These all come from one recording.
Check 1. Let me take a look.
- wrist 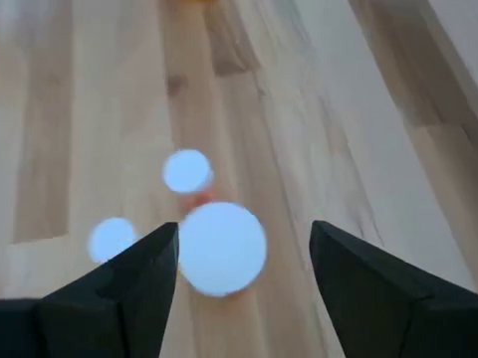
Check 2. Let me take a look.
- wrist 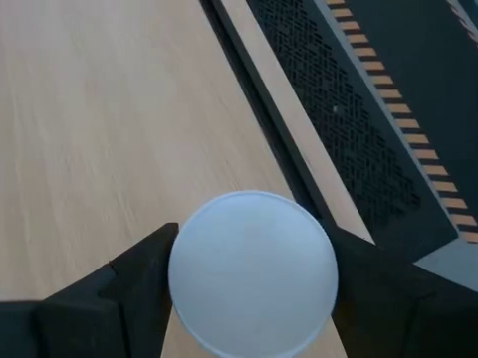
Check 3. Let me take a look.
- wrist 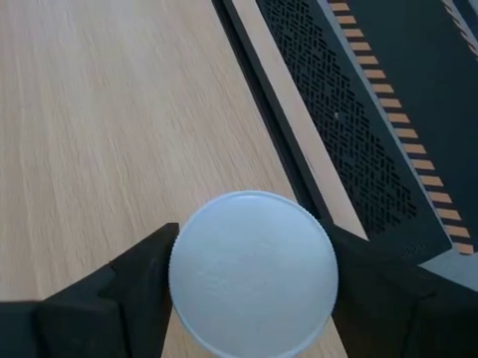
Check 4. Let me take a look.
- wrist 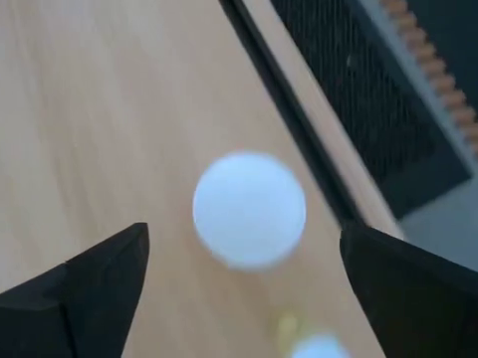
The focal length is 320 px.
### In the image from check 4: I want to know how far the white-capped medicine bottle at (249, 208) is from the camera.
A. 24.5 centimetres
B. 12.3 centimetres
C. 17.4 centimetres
B. 12.3 centimetres

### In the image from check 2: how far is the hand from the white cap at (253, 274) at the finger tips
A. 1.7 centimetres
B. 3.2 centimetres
B. 3.2 centimetres

